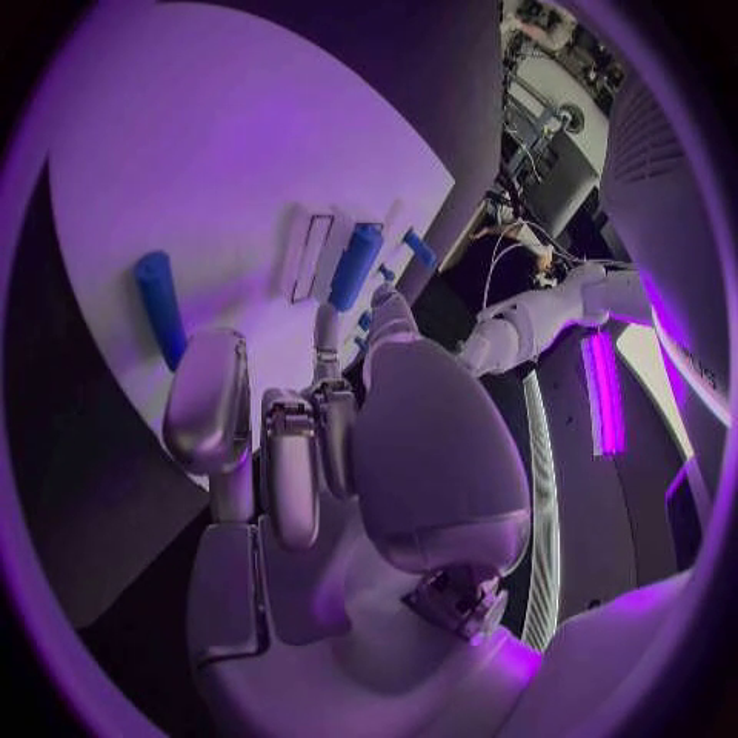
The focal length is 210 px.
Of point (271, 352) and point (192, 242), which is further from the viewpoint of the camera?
point (271, 352)

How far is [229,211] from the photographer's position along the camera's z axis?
0.231 feet

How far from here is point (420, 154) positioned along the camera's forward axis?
146mm

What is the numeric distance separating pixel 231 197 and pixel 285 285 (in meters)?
0.068

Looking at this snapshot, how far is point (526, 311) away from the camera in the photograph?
329 millimetres

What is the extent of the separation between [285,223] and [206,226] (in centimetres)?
4.5

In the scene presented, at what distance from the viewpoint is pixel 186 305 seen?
78 mm

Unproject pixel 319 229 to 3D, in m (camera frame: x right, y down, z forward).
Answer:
(-0.026, -0.064, 0.108)

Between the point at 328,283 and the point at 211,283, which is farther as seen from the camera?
the point at 328,283

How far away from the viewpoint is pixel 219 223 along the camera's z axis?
0.070 m

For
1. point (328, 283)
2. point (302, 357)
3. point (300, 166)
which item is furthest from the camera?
point (302, 357)

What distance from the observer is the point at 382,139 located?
0.348 feet

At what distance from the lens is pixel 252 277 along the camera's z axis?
10.7 cm

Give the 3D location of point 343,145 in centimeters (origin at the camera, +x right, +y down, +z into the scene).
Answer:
(-1.2, -10.0, 9.1)

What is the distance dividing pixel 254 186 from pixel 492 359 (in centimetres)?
38.7

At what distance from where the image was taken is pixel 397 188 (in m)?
0.160

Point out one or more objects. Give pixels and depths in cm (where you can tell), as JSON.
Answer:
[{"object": "blue peg", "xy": [160, 305]}, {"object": "bar", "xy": [354, 266], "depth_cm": 14.2}]

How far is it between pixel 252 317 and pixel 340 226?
7.5 centimetres
